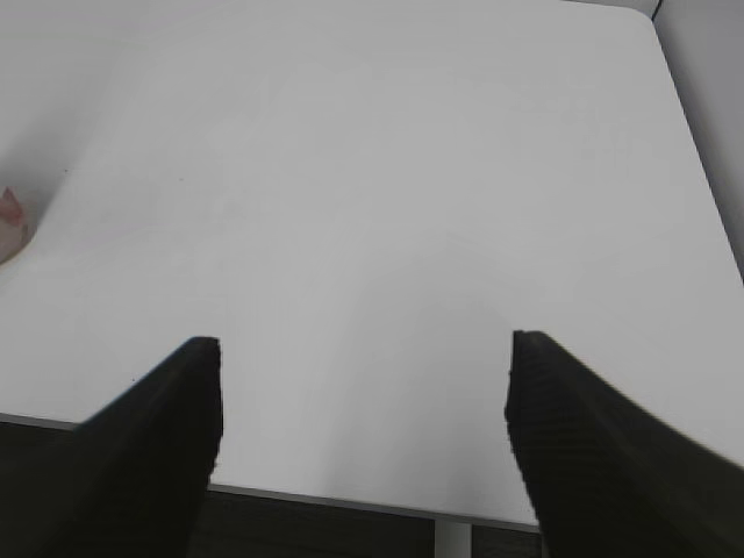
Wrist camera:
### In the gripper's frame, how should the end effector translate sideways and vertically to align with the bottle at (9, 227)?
Left 0.244m / down 0.072m.

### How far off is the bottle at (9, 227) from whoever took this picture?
0.398m.

